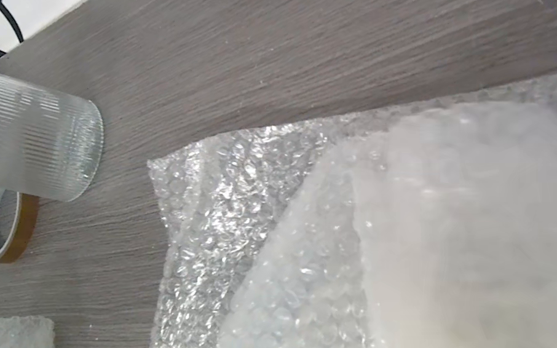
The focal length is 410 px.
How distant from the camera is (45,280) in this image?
40.3cm

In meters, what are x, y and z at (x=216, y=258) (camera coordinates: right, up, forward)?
(-0.035, -0.047, 0.248)

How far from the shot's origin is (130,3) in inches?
15.94

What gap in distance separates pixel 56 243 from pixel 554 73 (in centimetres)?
41.1

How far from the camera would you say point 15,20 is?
52.9 centimetres

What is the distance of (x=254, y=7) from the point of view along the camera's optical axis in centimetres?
29.9

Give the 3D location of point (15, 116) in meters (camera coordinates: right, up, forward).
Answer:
(-0.193, 0.039, 0.331)

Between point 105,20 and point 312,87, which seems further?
point 105,20

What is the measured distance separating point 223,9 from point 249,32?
3.9 centimetres

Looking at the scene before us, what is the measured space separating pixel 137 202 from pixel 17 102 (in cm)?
11.2

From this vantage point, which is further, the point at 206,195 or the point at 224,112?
the point at 224,112

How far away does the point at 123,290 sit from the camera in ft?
1.07

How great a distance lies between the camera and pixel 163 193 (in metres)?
0.29

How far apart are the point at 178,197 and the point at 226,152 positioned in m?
0.05

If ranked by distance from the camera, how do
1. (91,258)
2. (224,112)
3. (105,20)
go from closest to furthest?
(224,112), (91,258), (105,20)

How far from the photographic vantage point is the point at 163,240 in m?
0.31

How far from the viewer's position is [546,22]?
174 millimetres

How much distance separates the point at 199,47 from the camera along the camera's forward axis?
1.079 feet

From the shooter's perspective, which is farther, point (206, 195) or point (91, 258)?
point (91, 258)

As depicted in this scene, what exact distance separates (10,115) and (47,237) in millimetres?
129

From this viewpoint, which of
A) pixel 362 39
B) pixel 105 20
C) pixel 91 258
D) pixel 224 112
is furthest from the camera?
pixel 105 20

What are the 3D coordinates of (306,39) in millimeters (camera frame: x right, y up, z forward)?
(19, 79, 263)

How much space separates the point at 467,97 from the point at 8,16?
0.54 metres
